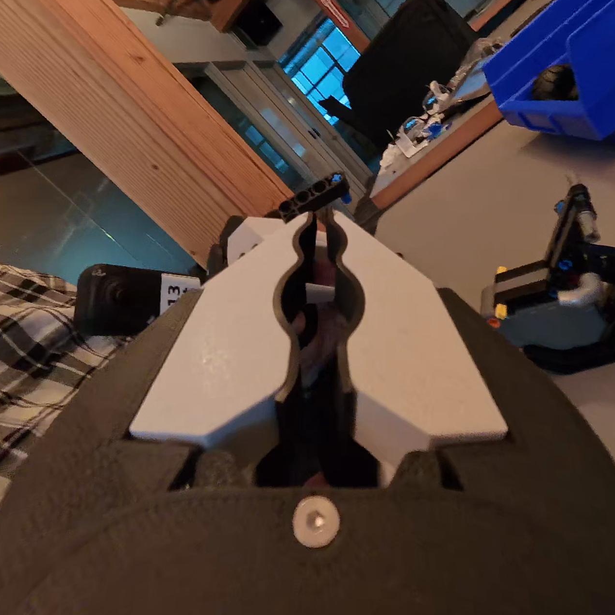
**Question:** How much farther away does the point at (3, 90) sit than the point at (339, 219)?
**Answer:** about 2.007 metres

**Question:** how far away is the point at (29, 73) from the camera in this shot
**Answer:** about 0.603 metres

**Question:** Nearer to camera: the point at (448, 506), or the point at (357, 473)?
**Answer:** the point at (448, 506)

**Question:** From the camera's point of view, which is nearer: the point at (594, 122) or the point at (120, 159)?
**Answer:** the point at (594, 122)

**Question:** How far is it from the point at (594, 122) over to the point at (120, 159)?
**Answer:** about 0.673 metres

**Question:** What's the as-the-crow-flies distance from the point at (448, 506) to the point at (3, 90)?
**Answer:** about 3.004 metres

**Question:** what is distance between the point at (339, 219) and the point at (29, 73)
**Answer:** about 0.759 metres

